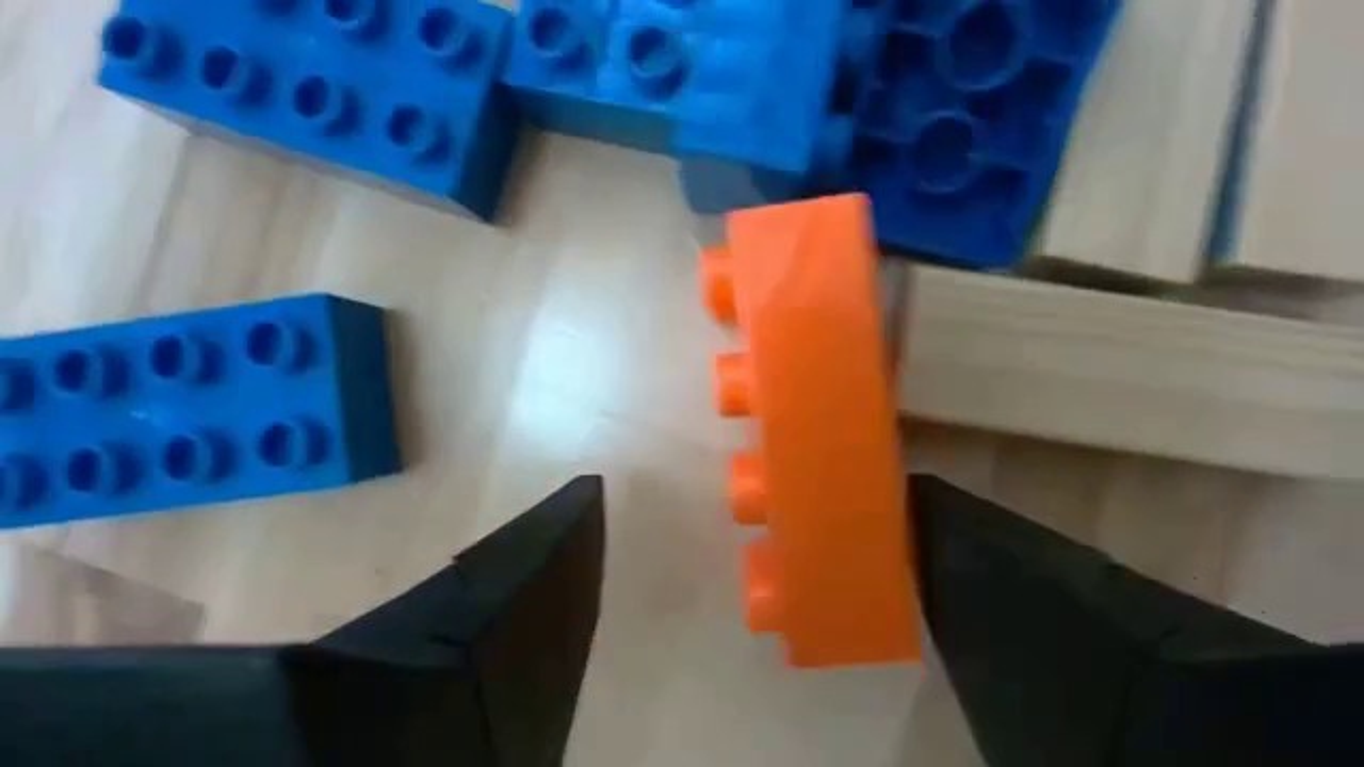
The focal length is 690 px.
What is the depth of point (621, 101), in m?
0.106
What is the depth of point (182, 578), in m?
0.130
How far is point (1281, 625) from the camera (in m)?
0.120
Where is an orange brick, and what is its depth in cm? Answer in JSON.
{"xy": [821, 427], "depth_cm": 9.1}
